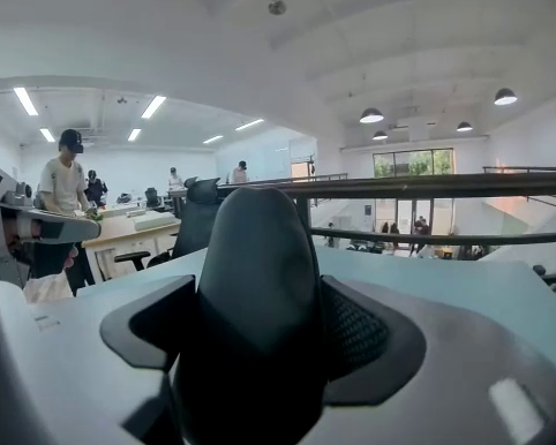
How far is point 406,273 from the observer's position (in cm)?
45.8

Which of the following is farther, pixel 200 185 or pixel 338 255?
pixel 200 185

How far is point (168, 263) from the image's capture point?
0.604m

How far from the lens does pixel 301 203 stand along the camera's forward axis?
32.65 inches

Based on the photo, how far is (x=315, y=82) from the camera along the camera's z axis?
346.0 cm

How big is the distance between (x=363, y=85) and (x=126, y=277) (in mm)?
5547

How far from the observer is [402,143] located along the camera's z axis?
4.862 m

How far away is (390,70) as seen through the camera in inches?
109.30

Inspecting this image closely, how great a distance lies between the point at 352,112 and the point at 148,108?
231.10 inches

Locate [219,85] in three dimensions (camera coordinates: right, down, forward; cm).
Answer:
(-80.5, -192.6, 189.7)

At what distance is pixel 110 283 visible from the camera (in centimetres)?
42.7

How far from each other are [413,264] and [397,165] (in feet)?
20.804

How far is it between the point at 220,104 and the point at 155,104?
1826 mm

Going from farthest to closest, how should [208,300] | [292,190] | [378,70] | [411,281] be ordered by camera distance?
[378,70]
[292,190]
[411,281]
[208,300]

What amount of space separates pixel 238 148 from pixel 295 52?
11.706 feet

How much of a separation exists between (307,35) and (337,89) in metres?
1.997

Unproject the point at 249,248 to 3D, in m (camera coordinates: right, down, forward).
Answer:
(-0.016, 0.015, 0.097)

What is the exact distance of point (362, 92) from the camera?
3773 millimetres

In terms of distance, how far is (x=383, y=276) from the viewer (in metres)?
0.474

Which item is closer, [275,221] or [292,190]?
[275,221]

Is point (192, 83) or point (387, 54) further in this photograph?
point (387, 54)

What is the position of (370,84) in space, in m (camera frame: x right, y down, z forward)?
(2.549, -3.442, 3.404)

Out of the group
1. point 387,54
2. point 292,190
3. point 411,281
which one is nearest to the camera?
point 411,281
